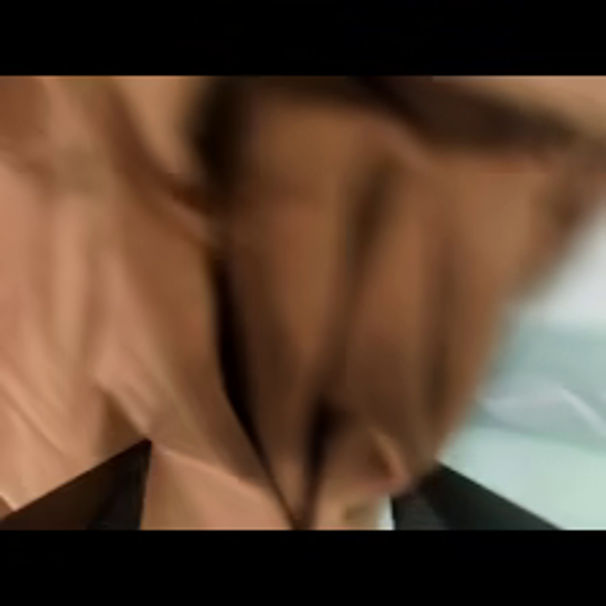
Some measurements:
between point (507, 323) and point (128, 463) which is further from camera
point (128, 463)

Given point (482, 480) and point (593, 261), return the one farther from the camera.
point (482, 480)

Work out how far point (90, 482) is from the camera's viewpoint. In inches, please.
6.2

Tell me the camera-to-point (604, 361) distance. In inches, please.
5.4

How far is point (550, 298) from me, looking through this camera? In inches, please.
5.5

